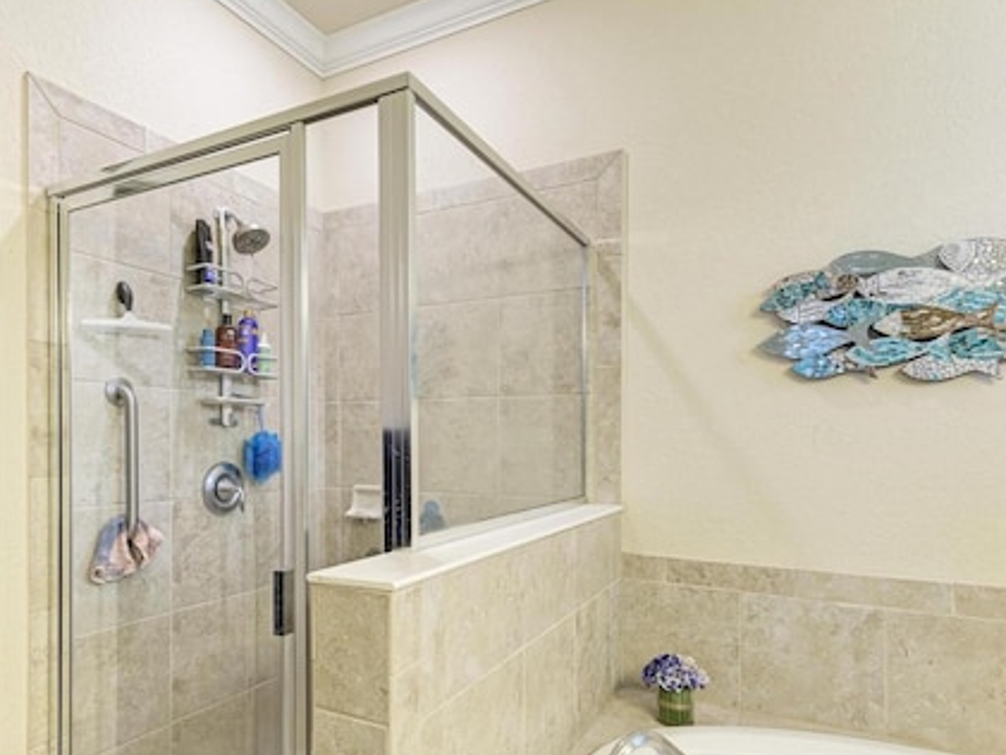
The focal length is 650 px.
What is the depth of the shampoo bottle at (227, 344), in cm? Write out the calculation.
Endpoints: (227, 313), (227, 368)
True span ~ 12.9 cm
Span in the image = 368 - 313 = 55 px
Depth = focal length * true span / span in the image = 650 * 12.9 / 55 = 152.5 cm
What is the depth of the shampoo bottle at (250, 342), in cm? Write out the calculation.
Endpoints: (248, 312), (251, 373)
True span ~ 13.7 cm
Span in the image = sqrt((251 - 248)**2 + (373 - 312)**2) = 61 px
Depth = focal length * true span / span in the image = 650 * 13.7 / 61 = 146.0 cm
